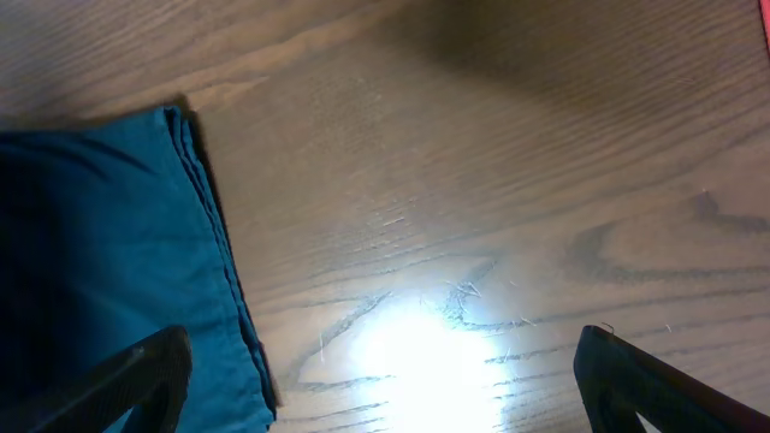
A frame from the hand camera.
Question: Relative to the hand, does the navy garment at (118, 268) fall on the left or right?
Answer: Left

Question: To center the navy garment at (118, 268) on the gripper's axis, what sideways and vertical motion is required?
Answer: 0.228 m to the left, 0.109 m down

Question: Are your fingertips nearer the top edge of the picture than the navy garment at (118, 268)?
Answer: No

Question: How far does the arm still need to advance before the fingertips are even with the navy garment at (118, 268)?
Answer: About 0.210 m

